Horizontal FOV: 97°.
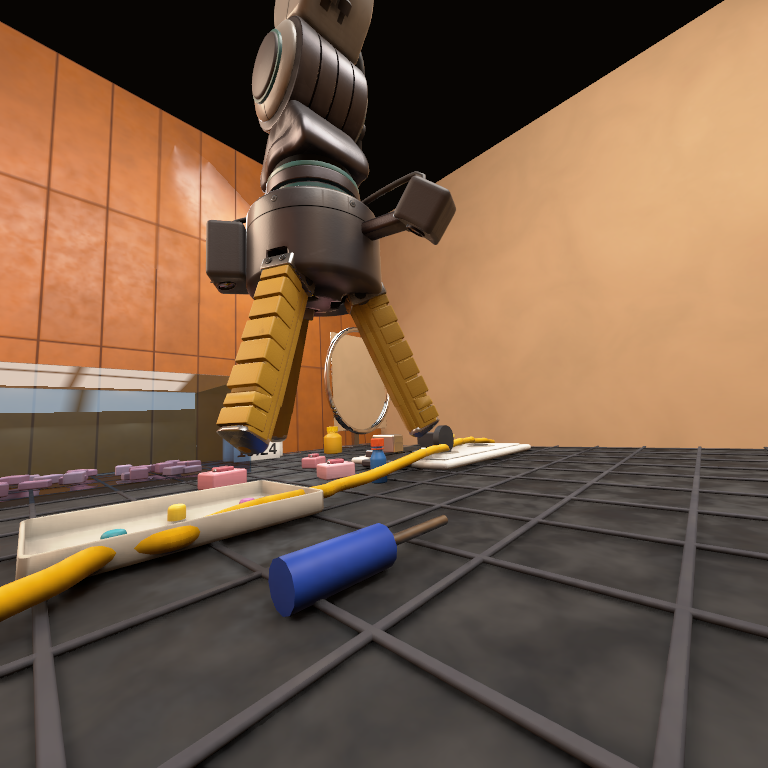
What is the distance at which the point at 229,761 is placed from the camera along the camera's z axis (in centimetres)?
9.7

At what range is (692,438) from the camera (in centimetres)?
131.2

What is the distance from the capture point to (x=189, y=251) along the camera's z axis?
1.65m

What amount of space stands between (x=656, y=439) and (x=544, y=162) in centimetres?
146.1

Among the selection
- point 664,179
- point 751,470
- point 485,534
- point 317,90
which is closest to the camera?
point 317,90

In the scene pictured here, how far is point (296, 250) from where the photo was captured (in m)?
0.18

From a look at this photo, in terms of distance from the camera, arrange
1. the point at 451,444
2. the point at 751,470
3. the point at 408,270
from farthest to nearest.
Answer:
the point at 408,270, the point at 451,444, the point at 751,470

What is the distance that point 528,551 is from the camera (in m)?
0.23

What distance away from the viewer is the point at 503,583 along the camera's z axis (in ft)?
0.63

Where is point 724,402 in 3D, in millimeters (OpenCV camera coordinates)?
(1273, 69, 1256)

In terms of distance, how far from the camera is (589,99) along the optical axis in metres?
1.62

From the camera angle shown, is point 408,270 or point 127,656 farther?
point 408,270

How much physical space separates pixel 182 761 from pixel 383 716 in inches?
2.28

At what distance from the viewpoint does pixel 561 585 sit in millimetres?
186

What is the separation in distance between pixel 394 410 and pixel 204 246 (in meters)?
1.49

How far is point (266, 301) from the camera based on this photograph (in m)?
0.17

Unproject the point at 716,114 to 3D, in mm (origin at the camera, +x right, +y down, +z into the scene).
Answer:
(1296, -1050, 1309)

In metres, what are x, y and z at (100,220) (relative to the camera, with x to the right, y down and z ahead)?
(-1.187, -0.685, 1.407)

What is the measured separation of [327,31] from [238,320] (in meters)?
1.73

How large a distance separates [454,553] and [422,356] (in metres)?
2.04

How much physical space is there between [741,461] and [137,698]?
0.80m

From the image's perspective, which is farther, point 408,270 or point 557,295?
point 408,270

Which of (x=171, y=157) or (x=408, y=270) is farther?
(x=408, y=270)
